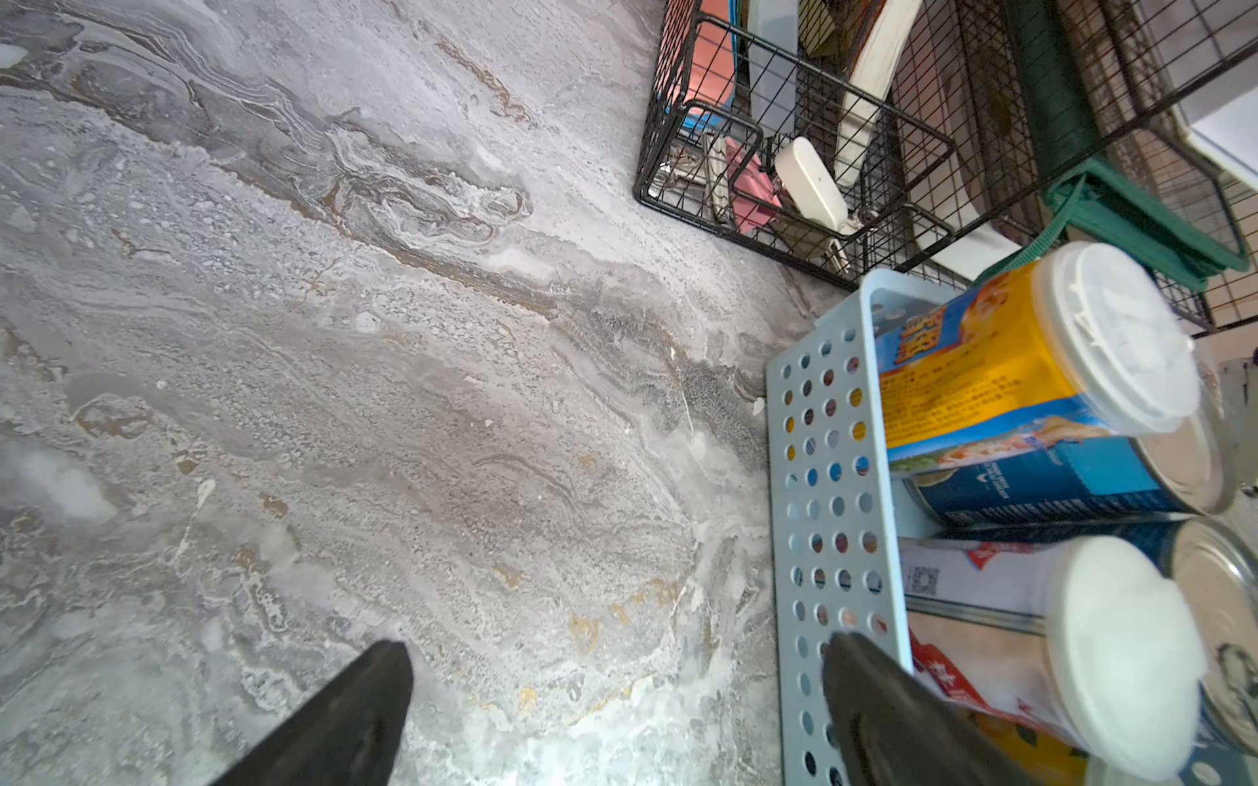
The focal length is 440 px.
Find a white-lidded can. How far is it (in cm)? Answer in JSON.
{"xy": [1055, 636], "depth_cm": 13.1}
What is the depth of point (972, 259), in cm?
30.8
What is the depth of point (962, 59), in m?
0.308
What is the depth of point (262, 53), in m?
0.221
